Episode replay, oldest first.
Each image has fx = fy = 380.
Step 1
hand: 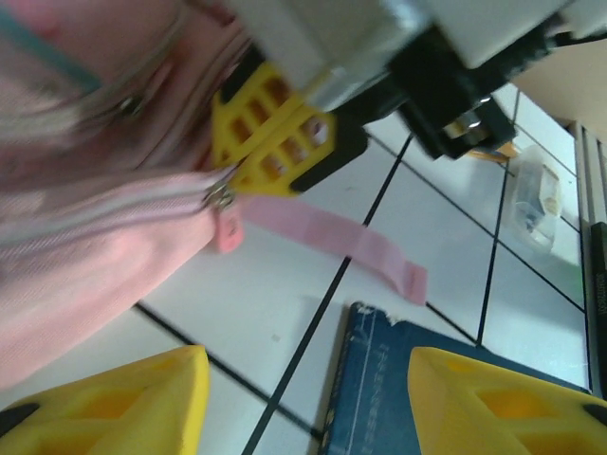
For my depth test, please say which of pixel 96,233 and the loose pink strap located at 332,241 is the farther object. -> loose pink strap located at 332,241
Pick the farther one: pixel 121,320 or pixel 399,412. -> pixel 399,412
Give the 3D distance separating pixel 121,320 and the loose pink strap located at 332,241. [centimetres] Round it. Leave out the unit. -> 12
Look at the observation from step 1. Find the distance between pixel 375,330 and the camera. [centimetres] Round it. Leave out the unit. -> 19
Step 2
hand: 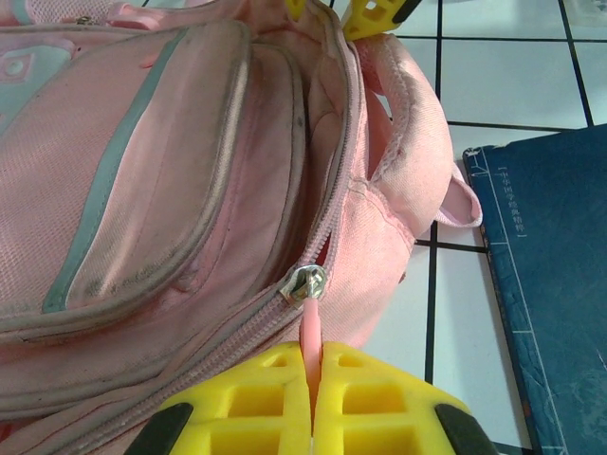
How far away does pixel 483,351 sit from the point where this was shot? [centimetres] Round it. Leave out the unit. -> 19
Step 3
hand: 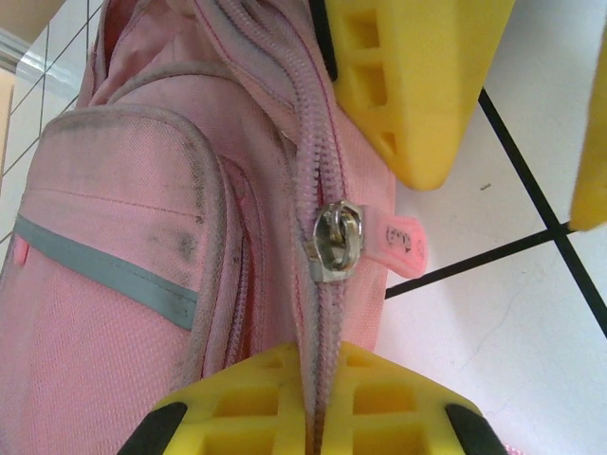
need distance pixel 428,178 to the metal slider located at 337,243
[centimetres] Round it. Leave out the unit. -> 4
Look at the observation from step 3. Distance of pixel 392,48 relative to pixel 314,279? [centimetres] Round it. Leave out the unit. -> 5
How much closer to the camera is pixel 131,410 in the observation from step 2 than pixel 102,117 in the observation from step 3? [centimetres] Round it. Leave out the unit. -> 3
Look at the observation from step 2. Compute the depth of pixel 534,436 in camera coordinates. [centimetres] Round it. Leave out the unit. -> 16
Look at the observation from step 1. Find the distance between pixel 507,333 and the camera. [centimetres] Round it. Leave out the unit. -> 25
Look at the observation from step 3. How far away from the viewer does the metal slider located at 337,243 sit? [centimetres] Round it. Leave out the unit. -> 6
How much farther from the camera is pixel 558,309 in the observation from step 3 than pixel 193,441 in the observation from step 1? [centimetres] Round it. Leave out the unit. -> 3
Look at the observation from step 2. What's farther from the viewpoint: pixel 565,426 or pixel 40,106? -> pixel 40,106
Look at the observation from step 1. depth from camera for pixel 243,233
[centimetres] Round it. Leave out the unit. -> 19
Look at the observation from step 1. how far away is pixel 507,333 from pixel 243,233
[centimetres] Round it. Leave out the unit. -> 19
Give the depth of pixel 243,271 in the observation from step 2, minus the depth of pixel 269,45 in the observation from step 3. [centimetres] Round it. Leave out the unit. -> 7
